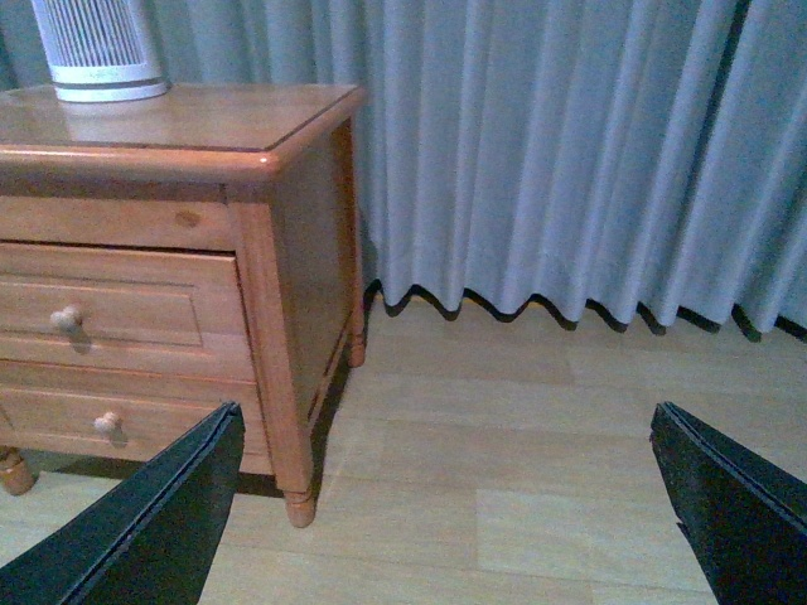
Q1. depth of the nightstand at (291, 252)
(Unit: millimetres)
A1. 485 millimetres

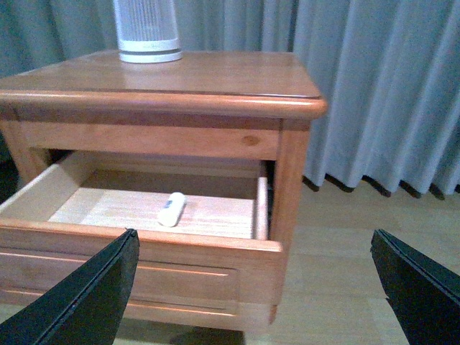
Q2. depth of the medicine bottle at (171, 208)
(Unit: millimetres)
A2. 460 millimetres

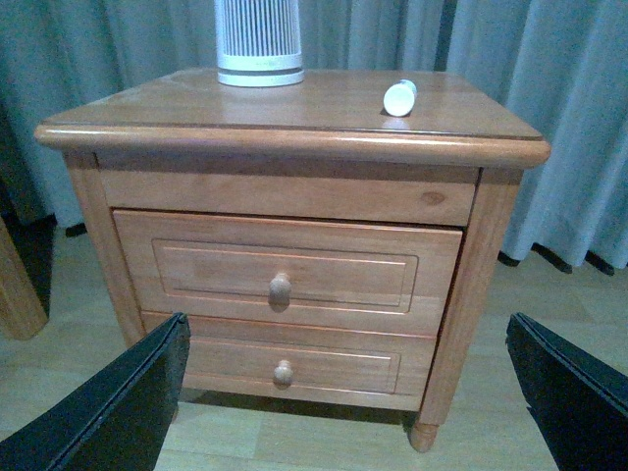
Q3. depth of the nightstand at (294, 137)
(Unit: millimetres)
A3. 345 millimetres

